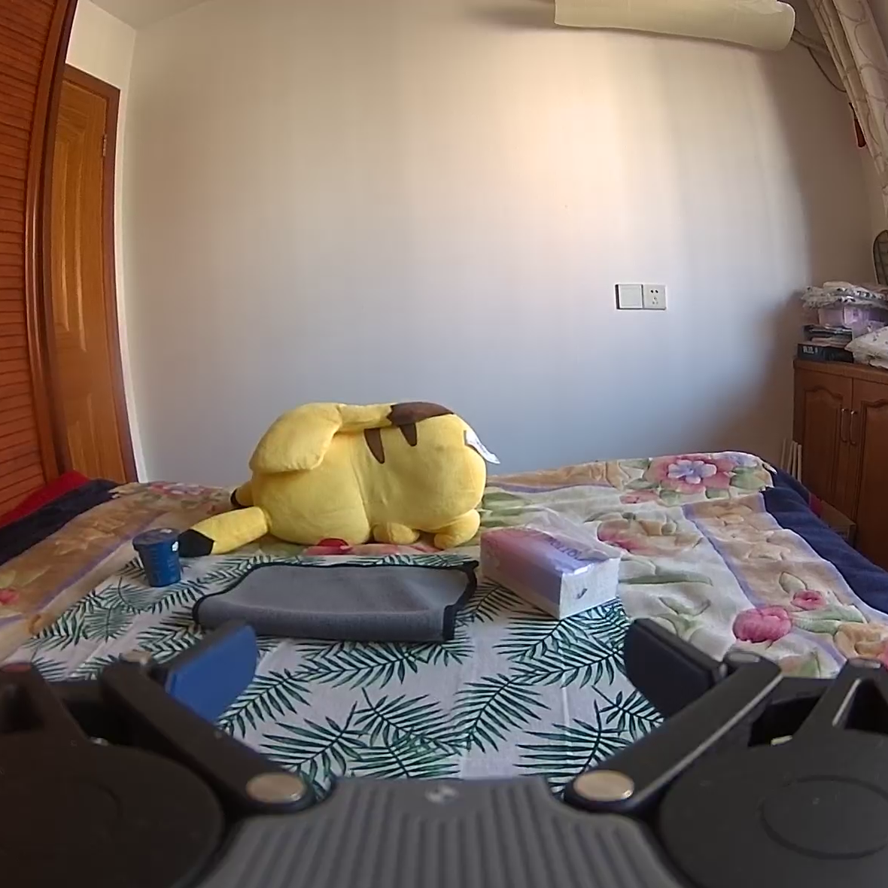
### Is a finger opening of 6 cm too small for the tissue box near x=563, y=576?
yep

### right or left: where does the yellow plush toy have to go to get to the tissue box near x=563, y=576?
right

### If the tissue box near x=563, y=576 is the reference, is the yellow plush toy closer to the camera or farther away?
farther

